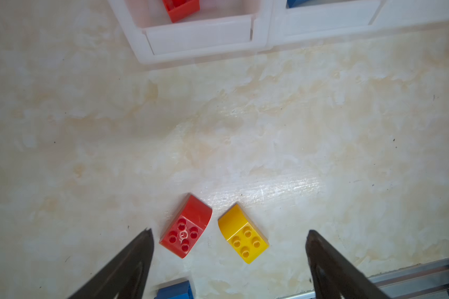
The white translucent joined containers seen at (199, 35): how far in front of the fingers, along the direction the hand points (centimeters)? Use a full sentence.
The along-axis distance from the fingertips to the white translucent joined containers seen at (199, 35) works out to 11.4 cm.

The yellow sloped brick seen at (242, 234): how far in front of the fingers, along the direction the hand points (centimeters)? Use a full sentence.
The along-axis distance from the fingertips to the yellow sloped brick seen at (242, 234) works out to 7.3 cm.

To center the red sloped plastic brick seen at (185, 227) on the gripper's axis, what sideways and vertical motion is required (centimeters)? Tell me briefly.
Move 4.6 cm left and 7.9 cm down.

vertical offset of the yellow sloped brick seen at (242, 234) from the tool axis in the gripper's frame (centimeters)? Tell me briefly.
Move the gripper 9.6 cm down.

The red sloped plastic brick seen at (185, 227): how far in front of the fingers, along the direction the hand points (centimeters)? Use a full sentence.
The along-axis distance from the fingertips to the red sloped plastic brick seen at (185, 227) works out to 7.0 cm.

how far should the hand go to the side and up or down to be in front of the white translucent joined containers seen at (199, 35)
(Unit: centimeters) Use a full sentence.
The sideways and vertical offset from the gripper's axis to the white translucent joined containers seen at (199, 35) is 2.4 cm left and 9.3 cm up.

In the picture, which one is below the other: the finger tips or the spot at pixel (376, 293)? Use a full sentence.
The spot at pixel (376, 293) appears below the finger tips in the picture.

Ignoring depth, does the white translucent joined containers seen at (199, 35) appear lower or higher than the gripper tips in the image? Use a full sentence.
The white translucent joined containers seen at (199, 35) is higher in the image.

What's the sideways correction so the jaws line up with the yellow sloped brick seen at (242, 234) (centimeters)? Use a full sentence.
The left-right offset of the yellow sloped brick seen at (242, 234) with respect to the end effector is 1.7 cm right.

